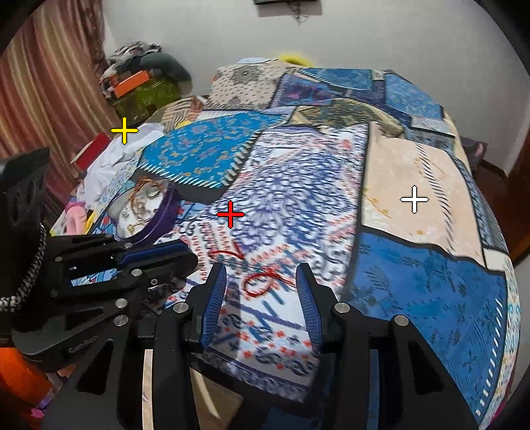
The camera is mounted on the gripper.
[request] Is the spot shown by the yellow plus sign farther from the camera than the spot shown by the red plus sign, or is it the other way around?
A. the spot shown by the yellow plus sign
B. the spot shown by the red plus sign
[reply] A
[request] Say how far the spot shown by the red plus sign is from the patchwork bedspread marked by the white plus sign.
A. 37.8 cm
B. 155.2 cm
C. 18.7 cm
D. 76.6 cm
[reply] C
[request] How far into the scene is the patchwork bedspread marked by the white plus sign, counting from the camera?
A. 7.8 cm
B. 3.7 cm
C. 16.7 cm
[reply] C
